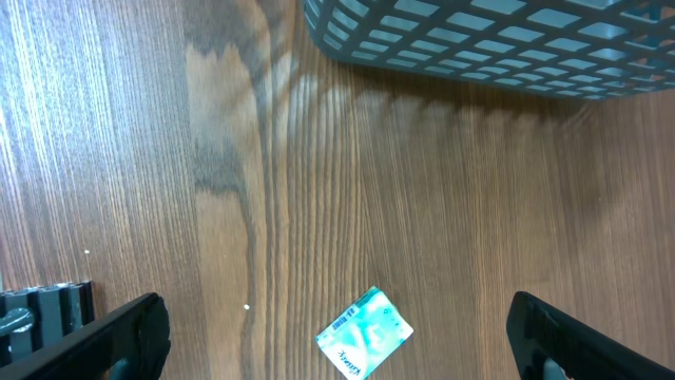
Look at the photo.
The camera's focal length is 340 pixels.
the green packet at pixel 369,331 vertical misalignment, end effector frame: 177 millimetres down
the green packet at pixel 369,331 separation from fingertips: 234 millimetres
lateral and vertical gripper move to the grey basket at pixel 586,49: 161 millimetres right / 58 millimetres up
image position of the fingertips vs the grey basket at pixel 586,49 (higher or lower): lower
